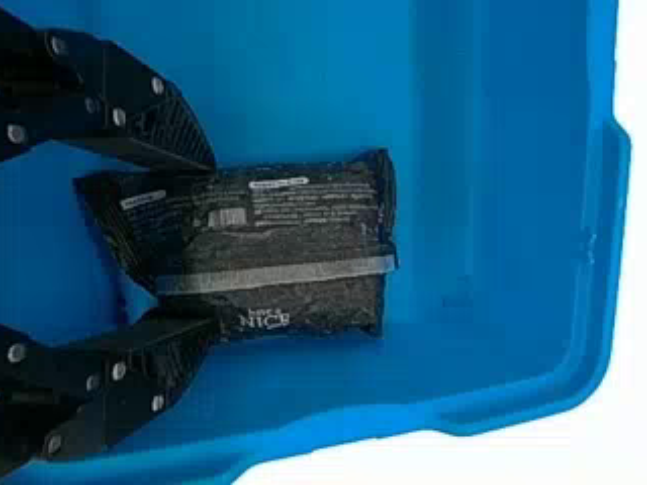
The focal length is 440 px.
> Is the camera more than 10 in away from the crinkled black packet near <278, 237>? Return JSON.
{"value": false}
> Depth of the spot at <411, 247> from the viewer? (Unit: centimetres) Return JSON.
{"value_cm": 23.3}
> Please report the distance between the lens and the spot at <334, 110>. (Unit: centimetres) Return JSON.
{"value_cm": 21.2}
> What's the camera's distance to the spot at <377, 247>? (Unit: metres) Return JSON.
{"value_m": 0.190}
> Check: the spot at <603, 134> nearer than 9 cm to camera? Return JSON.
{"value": false}
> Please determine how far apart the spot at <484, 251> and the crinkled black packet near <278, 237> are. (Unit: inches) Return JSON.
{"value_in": 4.5}
